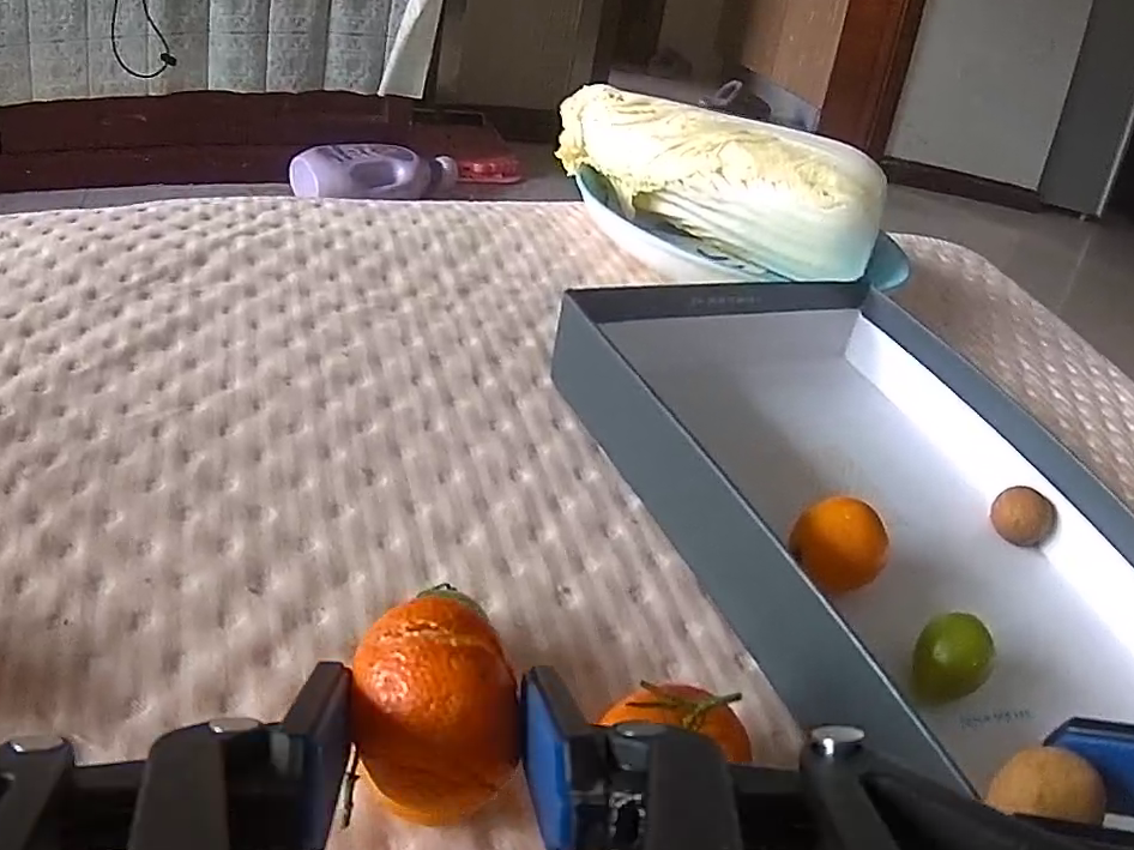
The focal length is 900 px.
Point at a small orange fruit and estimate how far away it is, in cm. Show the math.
Location: (436, 697)
Opposite edges: (389, 609), (476, 811)
Apparent size = √((476 - 389)² + (811 - 609)²) = 220 px
True size ≈ 3.7 cm
Distance from the camera = focal length × true size / apparent size = 900 × 3.7 / 220 = 15.1 cm
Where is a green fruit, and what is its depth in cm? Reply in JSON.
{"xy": [955, 647], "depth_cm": 23.0}
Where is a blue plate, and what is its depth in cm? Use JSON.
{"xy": [682, 258], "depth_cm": 41.4}
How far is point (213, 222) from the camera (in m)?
0.451
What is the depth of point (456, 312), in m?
0.402
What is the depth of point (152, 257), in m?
0.406
